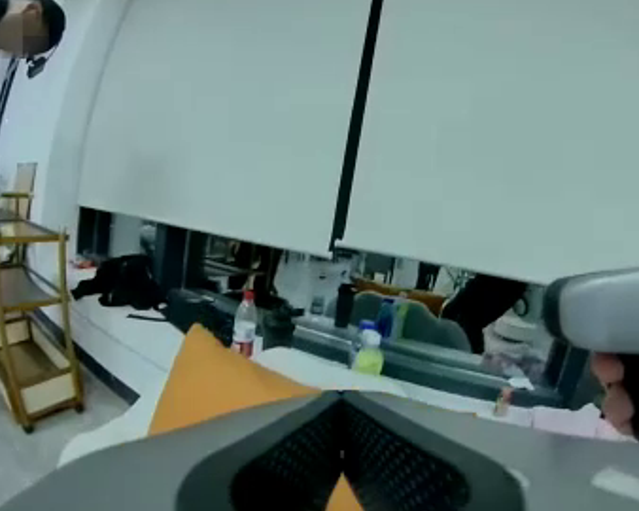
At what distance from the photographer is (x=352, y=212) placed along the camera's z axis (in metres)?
0.841

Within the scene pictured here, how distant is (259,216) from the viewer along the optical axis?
0.964 metres

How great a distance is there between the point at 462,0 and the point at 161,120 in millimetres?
1305

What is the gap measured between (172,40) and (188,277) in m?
1.213

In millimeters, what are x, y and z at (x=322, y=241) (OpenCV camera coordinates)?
(8, -44, 875)

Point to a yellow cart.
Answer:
(23, 328)

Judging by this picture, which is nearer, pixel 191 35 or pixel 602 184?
pixel 602 184

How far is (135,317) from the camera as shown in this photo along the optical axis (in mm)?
1063

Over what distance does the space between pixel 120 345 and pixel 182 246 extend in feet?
1.740

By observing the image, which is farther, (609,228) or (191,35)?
(191,35)

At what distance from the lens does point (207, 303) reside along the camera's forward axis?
3.717 feet

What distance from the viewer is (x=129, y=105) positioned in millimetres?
1311

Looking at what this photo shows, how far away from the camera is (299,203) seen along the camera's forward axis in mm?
904

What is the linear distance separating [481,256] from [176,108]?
4.394ft

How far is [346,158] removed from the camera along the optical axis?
0.840 m

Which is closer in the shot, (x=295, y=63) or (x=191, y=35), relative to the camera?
(x=295, y=63)

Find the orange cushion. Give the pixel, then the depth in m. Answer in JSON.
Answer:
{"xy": [212, 385], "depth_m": 0.448}

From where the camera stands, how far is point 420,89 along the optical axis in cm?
75.0

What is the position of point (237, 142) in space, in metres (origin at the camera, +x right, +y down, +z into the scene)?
(-0.306, -0.412, 1.004)
